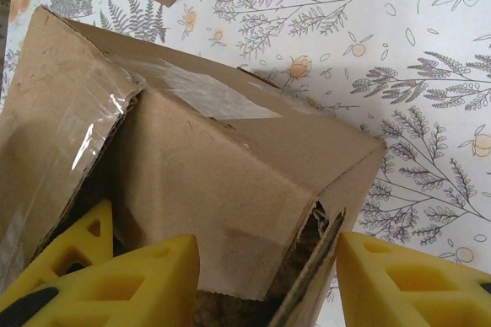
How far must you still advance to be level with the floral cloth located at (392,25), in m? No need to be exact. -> 0.16m.
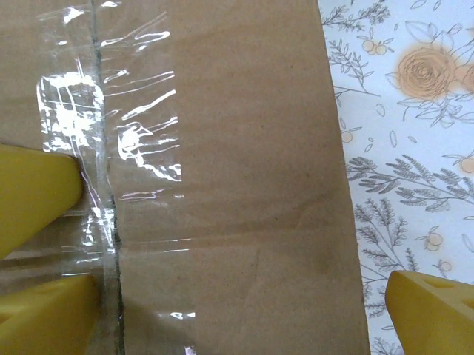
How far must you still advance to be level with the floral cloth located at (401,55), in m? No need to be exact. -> 0.18m.
